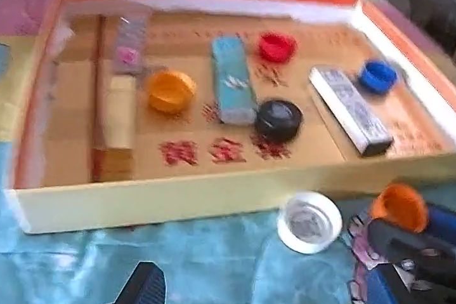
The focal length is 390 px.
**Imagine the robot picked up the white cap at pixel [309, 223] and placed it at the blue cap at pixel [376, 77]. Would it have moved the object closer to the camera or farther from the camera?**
farther

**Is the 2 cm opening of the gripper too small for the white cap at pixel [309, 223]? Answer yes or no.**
Yes

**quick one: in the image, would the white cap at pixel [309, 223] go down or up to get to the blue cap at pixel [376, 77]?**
up

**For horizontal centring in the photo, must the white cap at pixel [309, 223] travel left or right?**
left

